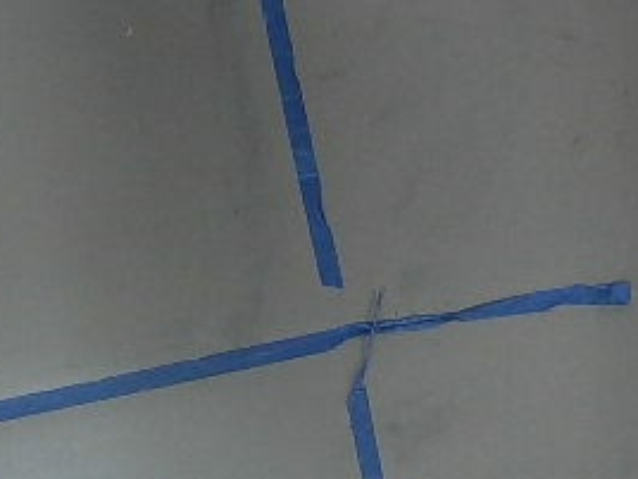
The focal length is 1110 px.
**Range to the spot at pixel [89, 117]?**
50.7 cm.

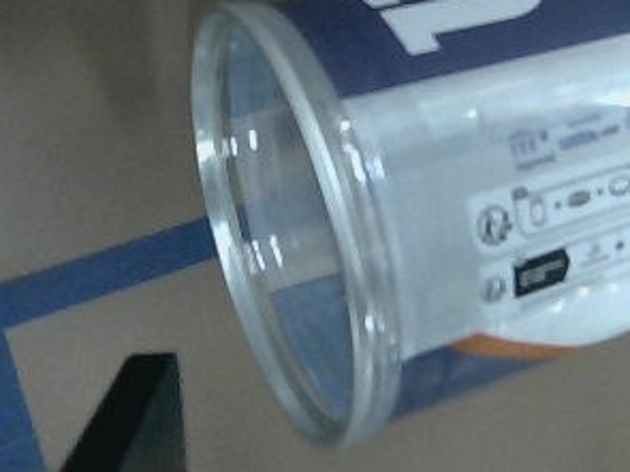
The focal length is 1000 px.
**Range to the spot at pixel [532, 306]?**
15.6 cm.

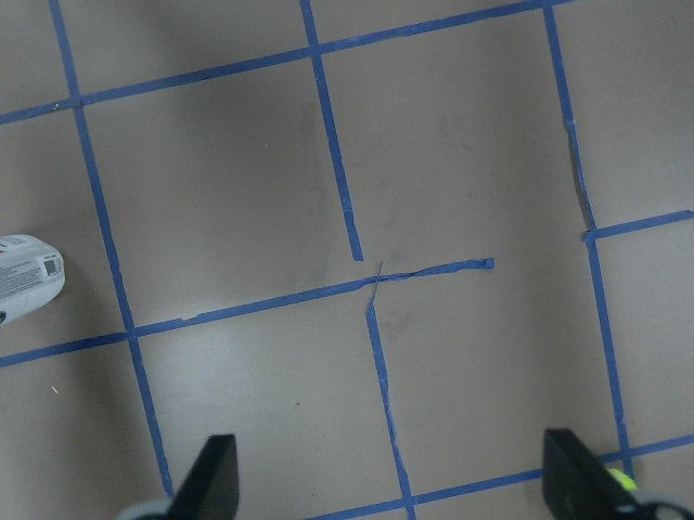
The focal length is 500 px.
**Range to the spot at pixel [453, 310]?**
52.1 cm.

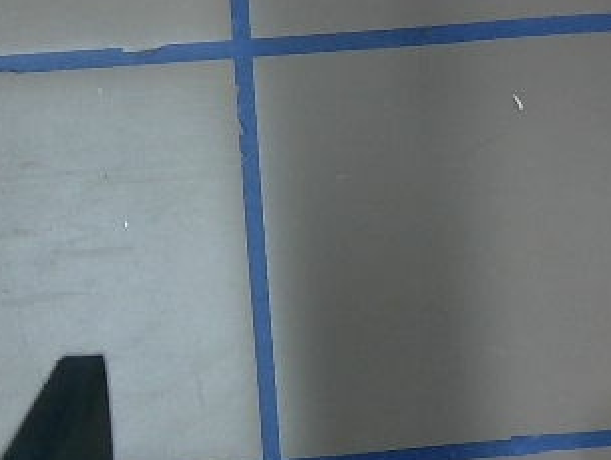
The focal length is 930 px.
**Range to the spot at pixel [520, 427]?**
53.9 cm.

